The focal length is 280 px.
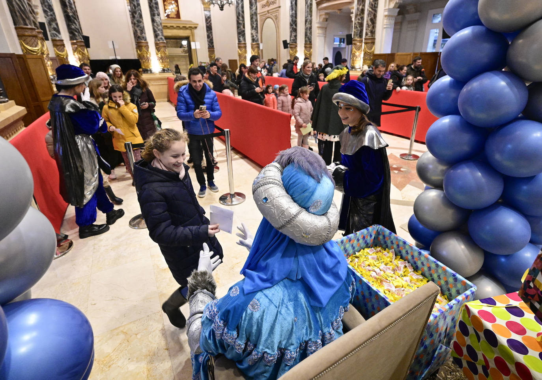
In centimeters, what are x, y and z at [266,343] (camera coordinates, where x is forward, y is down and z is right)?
(94, 51, -2)

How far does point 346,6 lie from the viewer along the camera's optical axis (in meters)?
13.8

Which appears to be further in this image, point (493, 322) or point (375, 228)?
point (375, 228)

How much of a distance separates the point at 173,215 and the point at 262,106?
135 inches

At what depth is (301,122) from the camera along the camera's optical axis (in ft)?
16.9

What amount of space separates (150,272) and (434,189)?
8.59 ft

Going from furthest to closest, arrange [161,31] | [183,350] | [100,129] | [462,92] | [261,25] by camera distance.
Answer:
[261,25]
[161,31]
[100,129]
[183,350]
[462,92]

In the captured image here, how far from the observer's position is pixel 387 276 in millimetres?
1761

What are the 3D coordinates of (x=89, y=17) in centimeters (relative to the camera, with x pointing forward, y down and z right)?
(1494, -905, -957)

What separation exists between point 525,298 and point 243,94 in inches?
231

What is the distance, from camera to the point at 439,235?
6.80ft

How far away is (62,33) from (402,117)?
15.6 metres

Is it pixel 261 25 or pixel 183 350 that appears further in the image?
pixel 261 25

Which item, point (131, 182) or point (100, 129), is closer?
point (100, 129)

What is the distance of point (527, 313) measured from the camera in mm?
1062

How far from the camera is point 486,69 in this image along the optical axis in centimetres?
164

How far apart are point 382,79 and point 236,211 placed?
3.37 metres

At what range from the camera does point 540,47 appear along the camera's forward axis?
1.39 meters

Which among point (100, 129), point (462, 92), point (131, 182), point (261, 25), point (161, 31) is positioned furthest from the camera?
point (261, 25)

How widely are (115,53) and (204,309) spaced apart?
1807cm

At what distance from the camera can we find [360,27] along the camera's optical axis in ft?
41.0

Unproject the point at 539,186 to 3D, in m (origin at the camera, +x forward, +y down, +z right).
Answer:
(1.61, -0.02, 1.53)

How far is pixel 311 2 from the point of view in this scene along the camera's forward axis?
1557 centimetres
